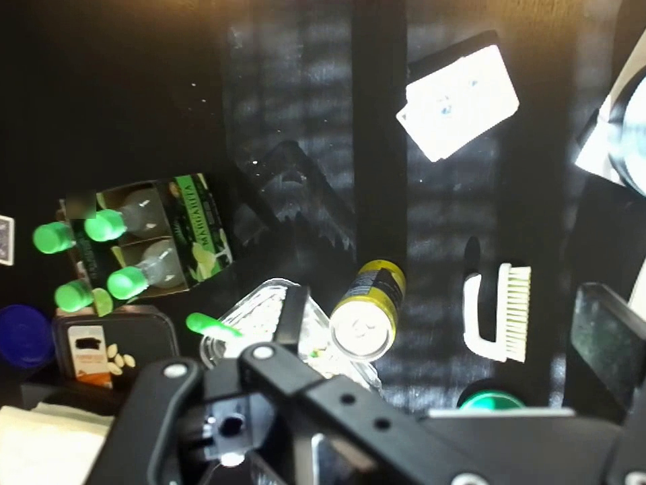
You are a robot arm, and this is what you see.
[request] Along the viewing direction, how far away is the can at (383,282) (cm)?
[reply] 46.6 cm.
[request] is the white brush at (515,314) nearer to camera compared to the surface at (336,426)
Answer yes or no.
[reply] No.
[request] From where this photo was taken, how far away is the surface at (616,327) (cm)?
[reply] 13.0 cm.
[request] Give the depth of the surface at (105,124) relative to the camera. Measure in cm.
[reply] 60.0 cm.
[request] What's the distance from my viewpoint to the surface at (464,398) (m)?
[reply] 0.561 m.
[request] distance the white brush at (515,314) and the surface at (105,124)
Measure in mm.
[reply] 509 mm.
